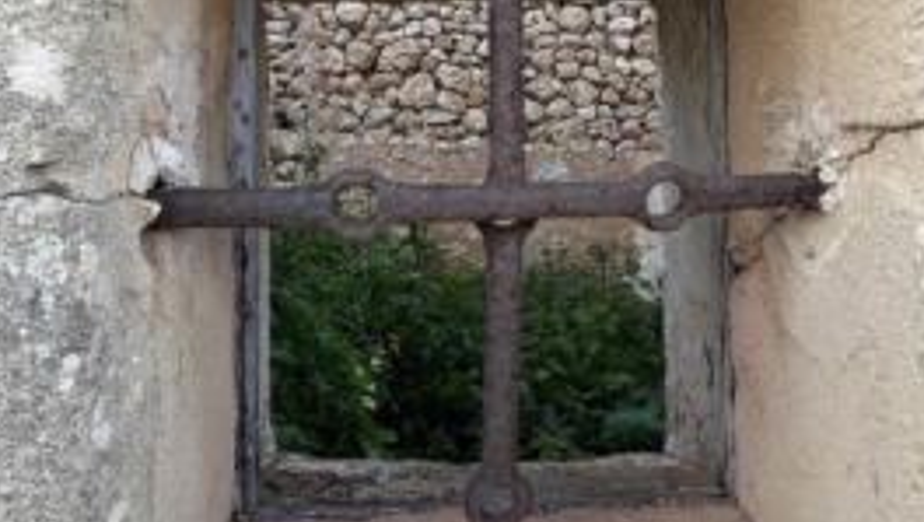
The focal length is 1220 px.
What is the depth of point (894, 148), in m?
0.857
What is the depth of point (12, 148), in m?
0.749
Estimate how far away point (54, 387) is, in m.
0.757
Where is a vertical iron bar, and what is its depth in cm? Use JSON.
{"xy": [502, 169], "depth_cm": 93.0}
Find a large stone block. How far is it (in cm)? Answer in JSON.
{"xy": [57, 222], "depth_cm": 75.6}
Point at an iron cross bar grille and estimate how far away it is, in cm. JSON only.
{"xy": [491, 211], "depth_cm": 90.2}
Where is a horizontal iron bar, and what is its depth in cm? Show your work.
Pixel: (484, 201)
Edge pixels: (162, 208), (820, 194)
Size in the image = sqrt((820 - 162)^2 + (208 - 194)^2) = 658 px
Actual size: about 49.3 cm
Depth = focal length * actual size / size in the image = 1220 * 49.3 / 658 = 91.4 cm
